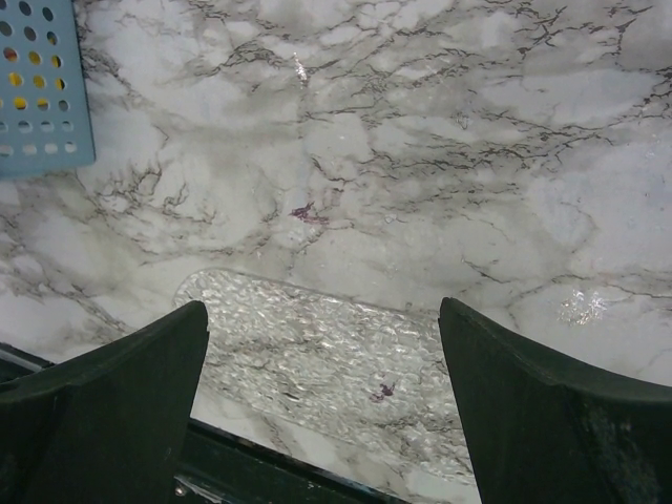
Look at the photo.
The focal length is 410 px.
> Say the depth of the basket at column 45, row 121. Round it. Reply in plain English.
Seen from the camera, the basket at column 45, row 121 lies at a depth of 29 cm.
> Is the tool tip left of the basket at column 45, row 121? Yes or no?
no
